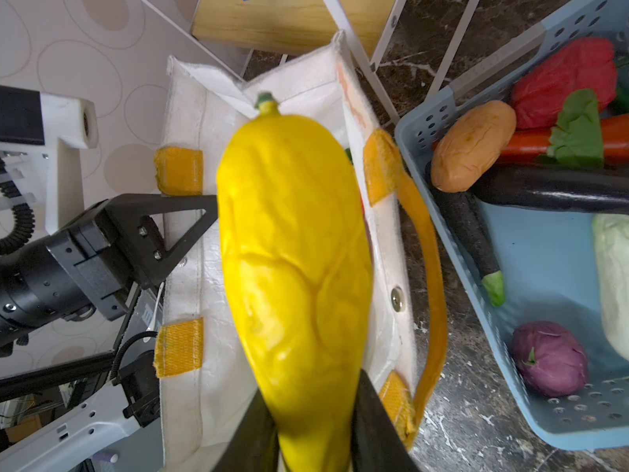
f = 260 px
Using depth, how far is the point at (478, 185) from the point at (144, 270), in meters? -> 0.325 meters
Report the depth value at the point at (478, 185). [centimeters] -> 27.8 centimeters
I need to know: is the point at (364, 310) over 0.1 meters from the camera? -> No
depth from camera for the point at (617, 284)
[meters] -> 0.215 meters
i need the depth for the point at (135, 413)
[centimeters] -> 35.3 centimeters
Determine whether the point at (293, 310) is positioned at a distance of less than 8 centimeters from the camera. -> Yes
